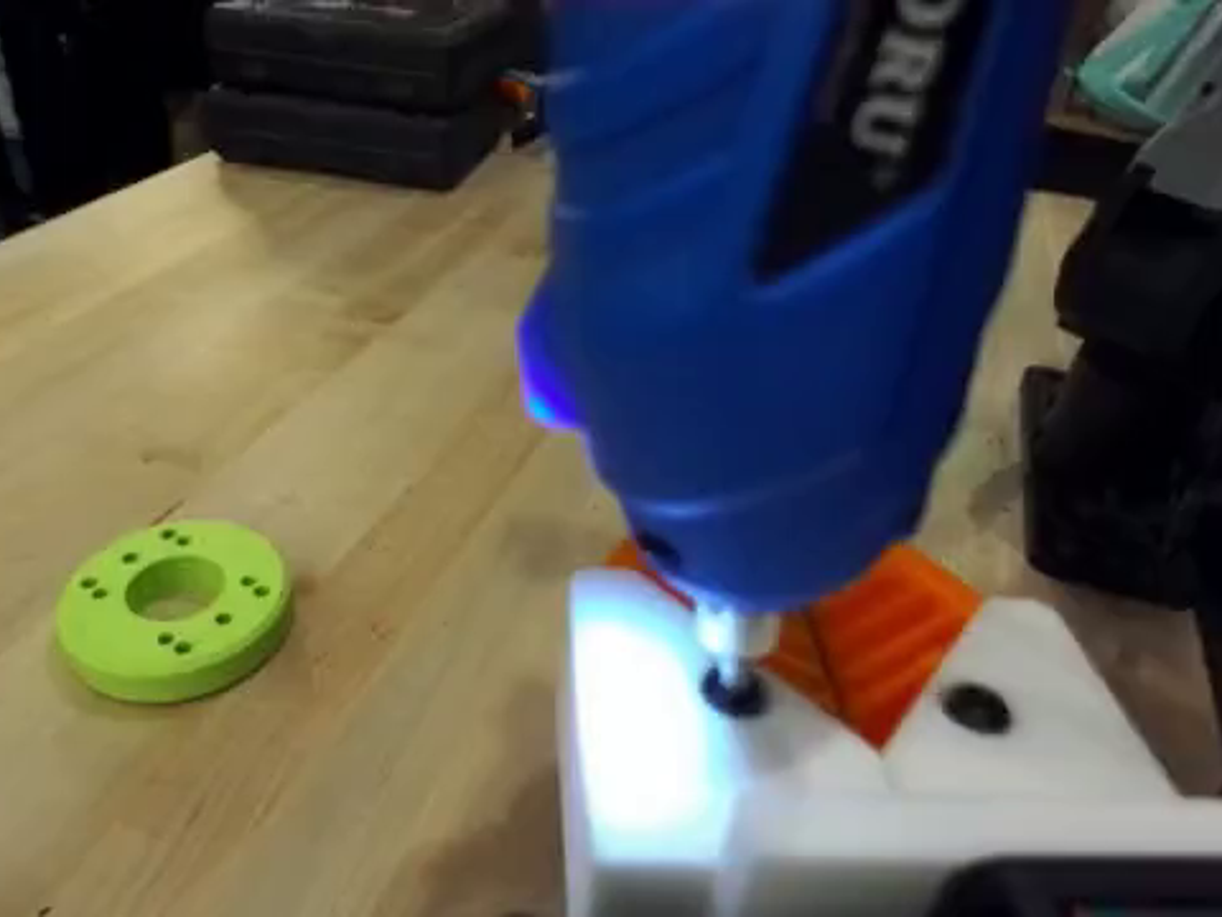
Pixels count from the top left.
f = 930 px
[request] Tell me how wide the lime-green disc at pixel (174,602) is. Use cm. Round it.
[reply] 9 centimeters
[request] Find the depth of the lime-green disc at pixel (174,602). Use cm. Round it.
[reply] 39 centimeters
